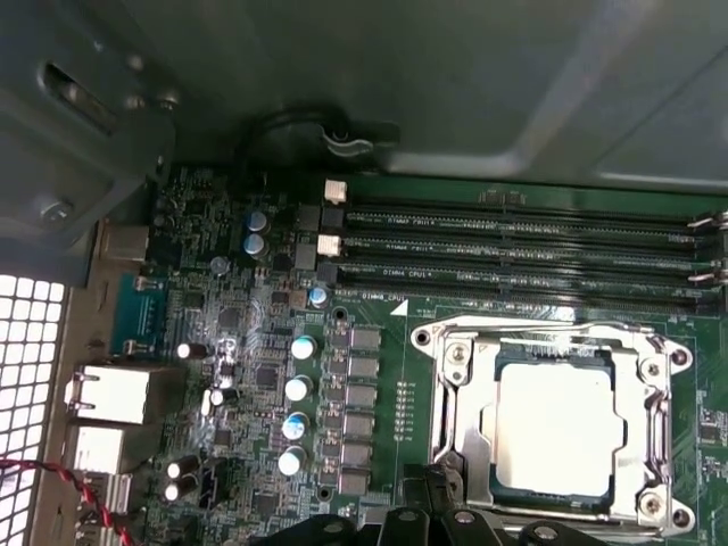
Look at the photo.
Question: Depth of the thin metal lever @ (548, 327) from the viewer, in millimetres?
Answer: 167 millimetres

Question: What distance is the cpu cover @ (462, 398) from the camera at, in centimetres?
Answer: 16.2 centimetres

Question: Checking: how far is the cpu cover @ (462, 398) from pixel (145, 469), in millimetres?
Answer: 119 millimetres

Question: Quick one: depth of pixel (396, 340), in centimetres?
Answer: 17.2 centimetres

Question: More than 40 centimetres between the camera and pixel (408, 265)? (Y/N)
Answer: N

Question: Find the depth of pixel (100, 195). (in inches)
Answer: 4.9 inches

